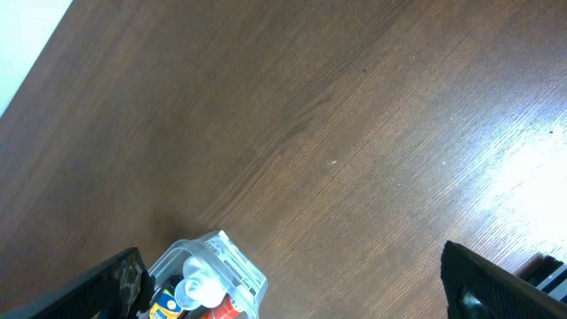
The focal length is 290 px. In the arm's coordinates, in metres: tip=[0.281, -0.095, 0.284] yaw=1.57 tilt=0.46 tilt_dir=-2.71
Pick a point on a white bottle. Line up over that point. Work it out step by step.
White bottle: at (199, 291)
Where the gripper would land: (327, 181)
Offset right in the picture ≈ -0.150 m
Offset up in the picture ≈ -0.131 m
Picture right, in the arm's axes = (cos(yaw), sin(yaw)) = (cos(1.57), sin(1.57)) = (0.001, 1.000)
Picture up, in the arm's axes = (-sin(yaw), cos(yaw)) = (-1.000, 0.001)
Move = offset right × picture right + offset up × picture up = -0.150 × (0.001, 1.000) + (-0.131) × (-1.000, 0.001) = (0.131, -0.150) m
New position = tip + move = (0.281, -0.095) + (0.131, -0.150) = (0.412, -0.245) m
Length of the move = √(0.131² + (-0.150)²) = 0.199 m
Lined up already (within 0.02 m)? 0.199 ≥ 0.02, so no
